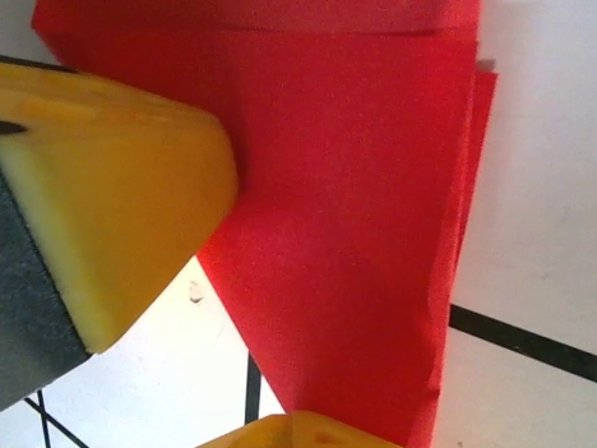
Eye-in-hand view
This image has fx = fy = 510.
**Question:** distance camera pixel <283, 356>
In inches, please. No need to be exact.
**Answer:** 4 in

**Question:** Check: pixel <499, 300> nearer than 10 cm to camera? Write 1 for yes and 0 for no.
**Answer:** 1

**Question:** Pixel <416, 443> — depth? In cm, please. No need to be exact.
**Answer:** 9 cm

